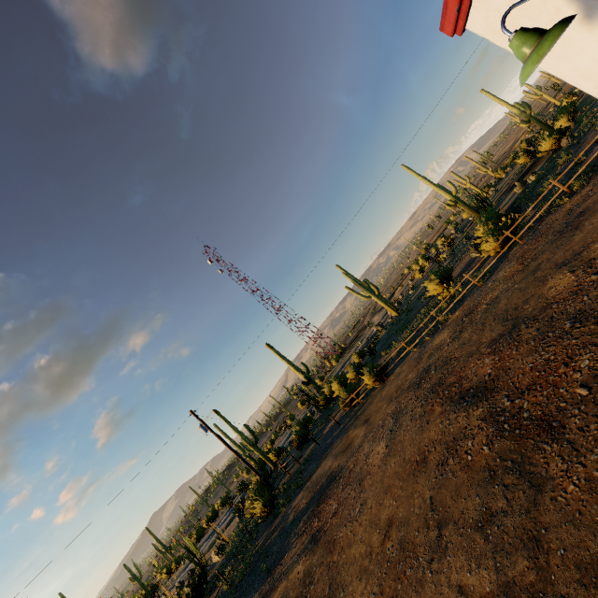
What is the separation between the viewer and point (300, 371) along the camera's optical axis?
3241cm

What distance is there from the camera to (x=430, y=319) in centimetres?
2036

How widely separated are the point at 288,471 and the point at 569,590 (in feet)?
79.4

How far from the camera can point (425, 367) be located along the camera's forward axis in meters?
13.4

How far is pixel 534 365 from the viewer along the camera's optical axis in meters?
6.60

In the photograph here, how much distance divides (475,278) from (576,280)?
8.97 meters

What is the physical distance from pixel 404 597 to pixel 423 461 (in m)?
3.10

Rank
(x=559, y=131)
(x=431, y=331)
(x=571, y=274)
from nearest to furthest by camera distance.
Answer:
(x=571, y=274) → (x=431, y=331) → (x=559, y=131)

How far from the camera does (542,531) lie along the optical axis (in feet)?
13.4

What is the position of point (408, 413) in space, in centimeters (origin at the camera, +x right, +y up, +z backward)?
(406, -423, -1105)

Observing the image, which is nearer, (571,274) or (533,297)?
(571,274)

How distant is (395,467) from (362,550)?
2.30m

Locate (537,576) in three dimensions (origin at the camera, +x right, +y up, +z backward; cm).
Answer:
(302, -350, -378)

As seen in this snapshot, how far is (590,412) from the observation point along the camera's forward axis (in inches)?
185

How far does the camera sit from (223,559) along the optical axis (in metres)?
21.8

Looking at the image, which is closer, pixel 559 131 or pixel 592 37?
pixel 592 37

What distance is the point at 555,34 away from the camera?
81.3 inches

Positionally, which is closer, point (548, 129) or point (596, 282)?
point (596, 282)

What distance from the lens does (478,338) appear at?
10258mm

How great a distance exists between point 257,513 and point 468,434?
17319 mm

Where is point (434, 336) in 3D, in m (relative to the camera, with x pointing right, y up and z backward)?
(7.17, -2.00, -15.77)

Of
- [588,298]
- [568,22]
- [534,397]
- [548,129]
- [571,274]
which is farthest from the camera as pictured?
[548,129]

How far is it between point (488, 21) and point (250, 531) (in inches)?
964
